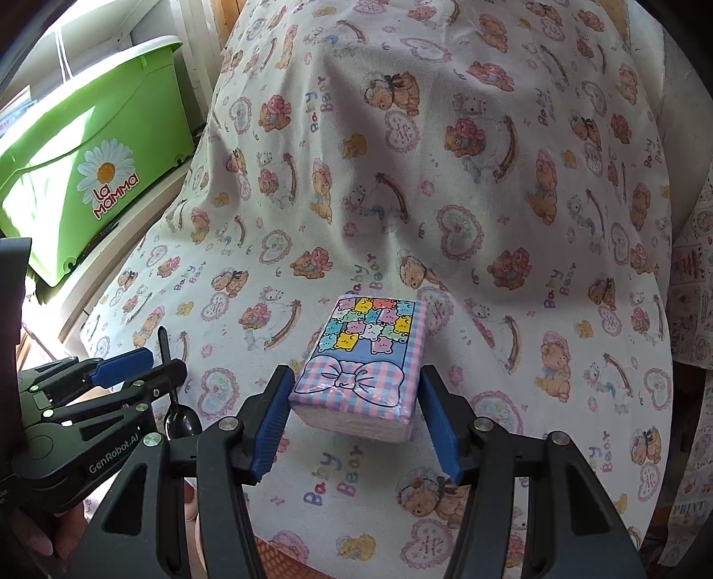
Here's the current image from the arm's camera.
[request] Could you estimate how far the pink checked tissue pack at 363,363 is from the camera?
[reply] 112 mm.
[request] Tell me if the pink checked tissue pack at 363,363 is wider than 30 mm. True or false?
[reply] True.
